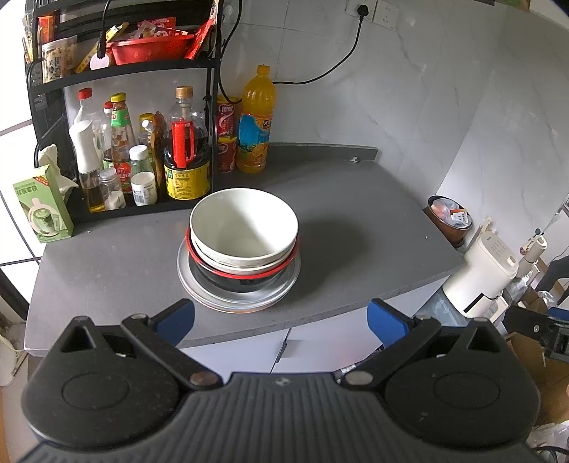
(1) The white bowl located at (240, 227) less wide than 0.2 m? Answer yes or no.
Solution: yes
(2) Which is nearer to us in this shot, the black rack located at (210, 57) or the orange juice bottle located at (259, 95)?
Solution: the black rack
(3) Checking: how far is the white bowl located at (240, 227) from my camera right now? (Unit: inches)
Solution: ~16.9 in
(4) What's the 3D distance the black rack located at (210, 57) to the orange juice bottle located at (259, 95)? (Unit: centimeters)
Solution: ~17.6 cm
